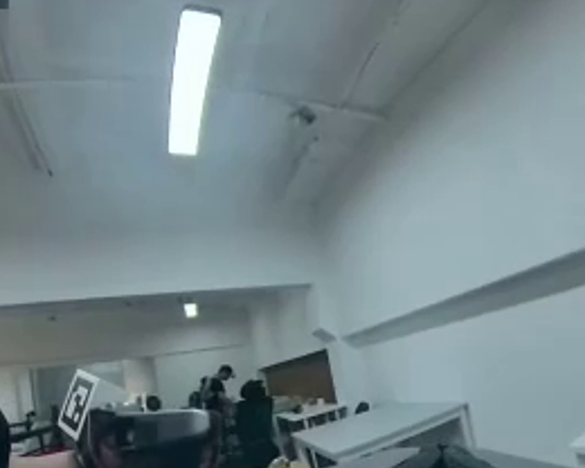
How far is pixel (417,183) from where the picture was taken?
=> 2.455 m.
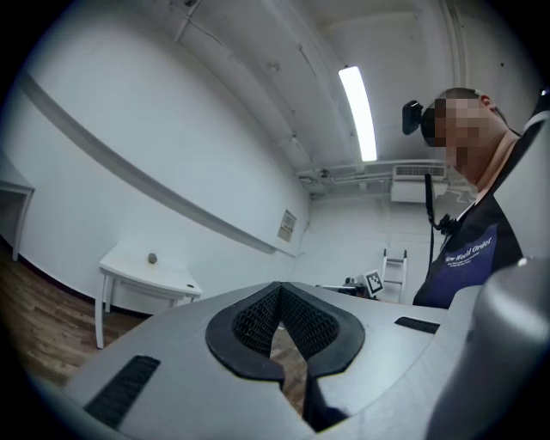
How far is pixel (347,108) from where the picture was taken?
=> 1.329 m.
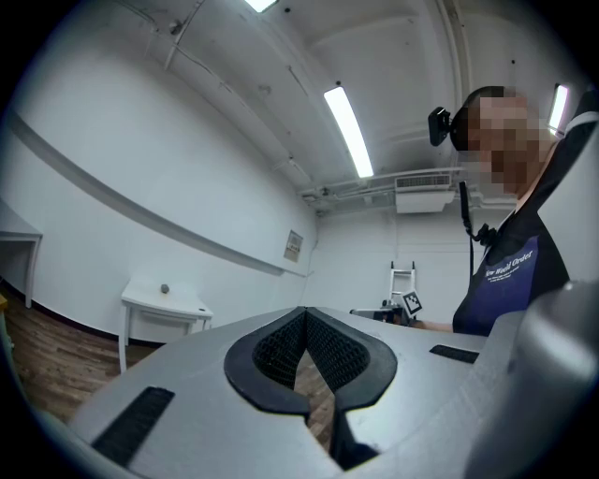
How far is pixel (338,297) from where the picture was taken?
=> 2.684 m.
